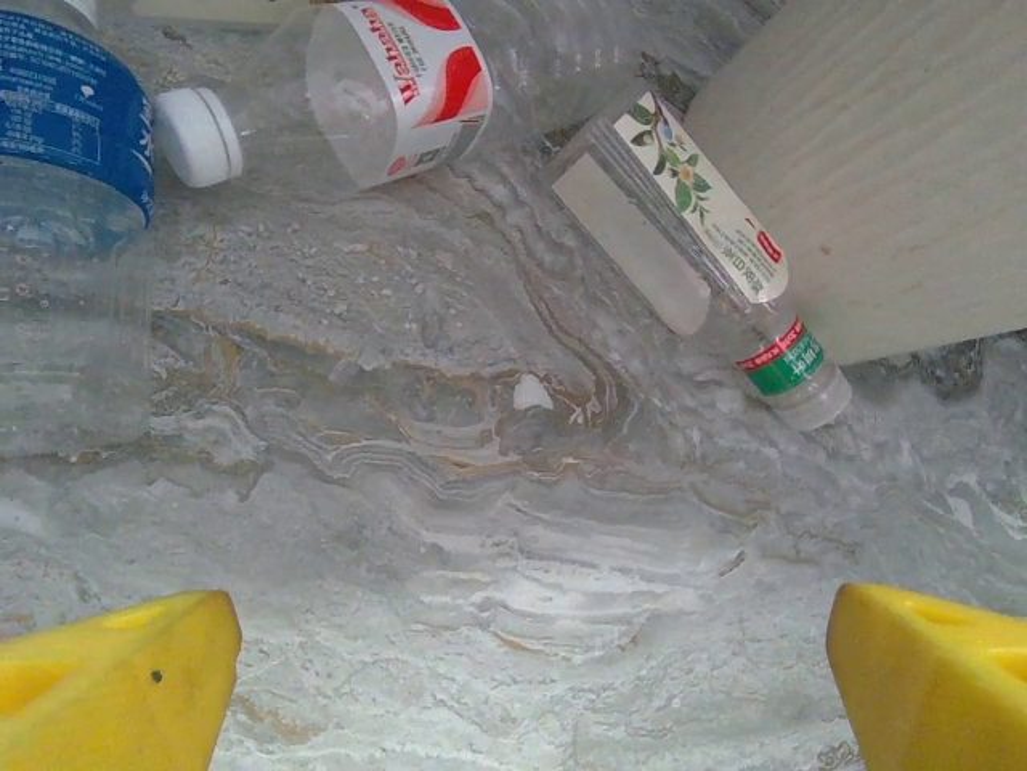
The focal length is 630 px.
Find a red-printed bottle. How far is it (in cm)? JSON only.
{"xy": [633, 161], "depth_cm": 29.0}
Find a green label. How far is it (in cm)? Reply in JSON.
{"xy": [793, 360], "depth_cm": 32.9}
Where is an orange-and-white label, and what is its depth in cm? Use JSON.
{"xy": [426, 55], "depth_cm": 24.2}
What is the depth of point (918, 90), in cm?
25.7
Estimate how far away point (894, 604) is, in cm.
8.0
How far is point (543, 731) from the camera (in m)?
0.268
